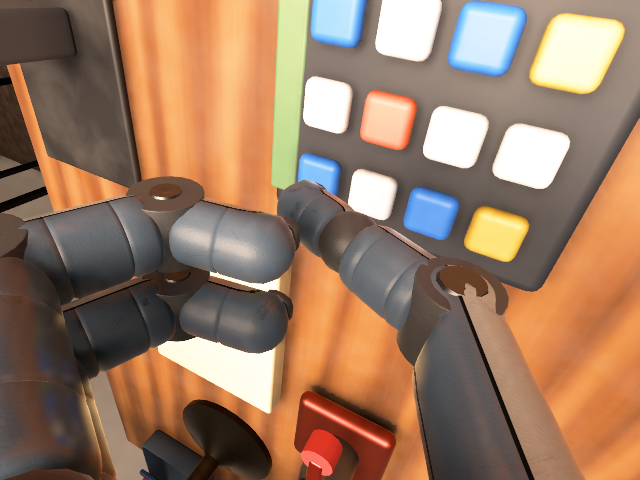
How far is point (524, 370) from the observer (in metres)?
0.068

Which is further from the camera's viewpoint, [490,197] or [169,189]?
[490,197]

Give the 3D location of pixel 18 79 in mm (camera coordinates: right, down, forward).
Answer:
(-294, -157, 382)

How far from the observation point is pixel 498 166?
0.191 metres

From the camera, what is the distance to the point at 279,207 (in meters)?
0.119

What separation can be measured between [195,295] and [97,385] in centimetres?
112.7

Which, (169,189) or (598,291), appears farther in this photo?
(598,291)

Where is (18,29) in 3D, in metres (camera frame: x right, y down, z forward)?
(-0.211, -0.147, 0.273)

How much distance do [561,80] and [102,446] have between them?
19.7 cm

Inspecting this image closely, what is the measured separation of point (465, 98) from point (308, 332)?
24.9cm

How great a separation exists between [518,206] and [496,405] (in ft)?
0.556

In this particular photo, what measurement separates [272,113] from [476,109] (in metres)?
0.138

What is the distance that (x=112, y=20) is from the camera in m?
0.290

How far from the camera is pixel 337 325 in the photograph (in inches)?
13.59

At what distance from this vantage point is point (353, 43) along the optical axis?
0.195 metres

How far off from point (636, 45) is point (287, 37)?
0.160 m

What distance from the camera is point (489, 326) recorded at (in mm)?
74

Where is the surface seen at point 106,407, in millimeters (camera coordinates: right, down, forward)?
(-527, 414, 966)

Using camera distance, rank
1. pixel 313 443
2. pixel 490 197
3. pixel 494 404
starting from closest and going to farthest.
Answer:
pixel 494 404
pixel 490 197
pixel 313 443

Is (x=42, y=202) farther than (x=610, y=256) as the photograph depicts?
Yes

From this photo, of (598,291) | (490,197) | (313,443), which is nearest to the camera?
(490,197)

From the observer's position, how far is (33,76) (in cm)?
35.7

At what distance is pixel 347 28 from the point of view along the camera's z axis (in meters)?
0.192
